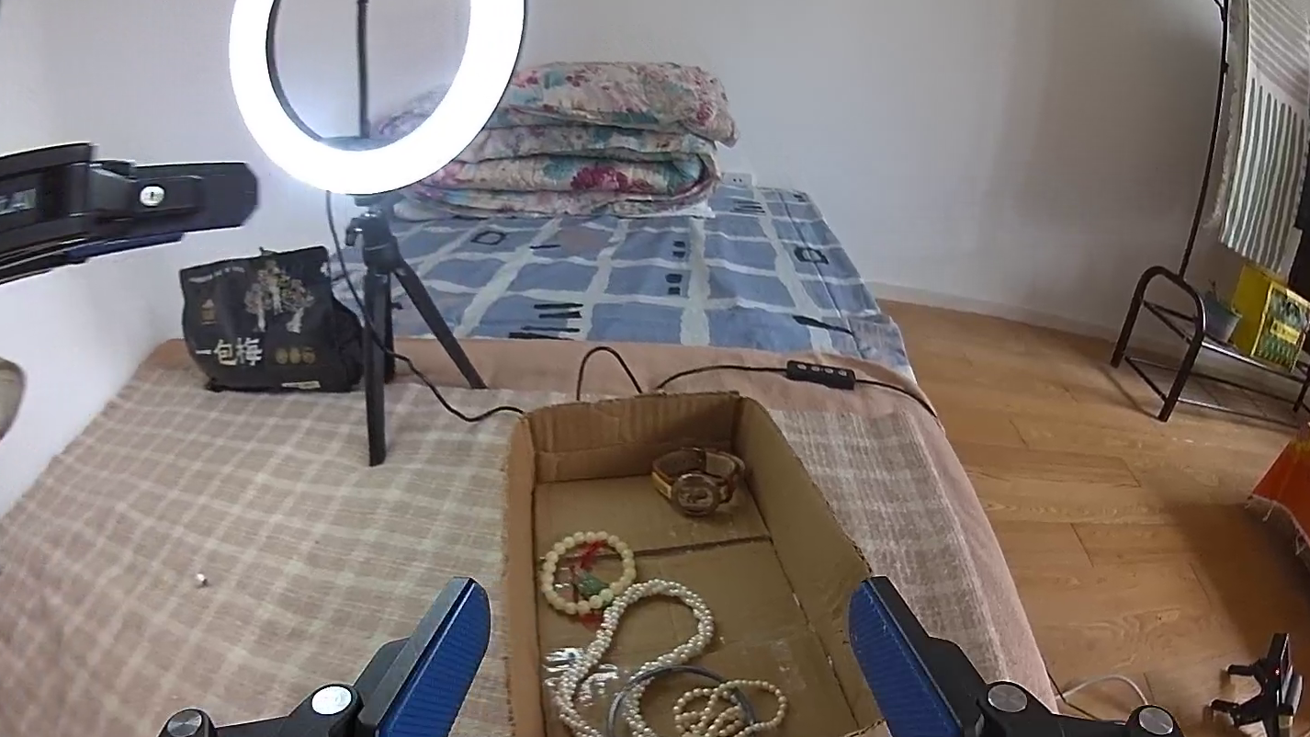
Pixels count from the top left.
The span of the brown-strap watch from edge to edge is 5.7 centimeters.
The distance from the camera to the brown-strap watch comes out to 36.6 centimeters.
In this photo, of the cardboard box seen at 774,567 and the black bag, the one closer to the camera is the cardboard box.
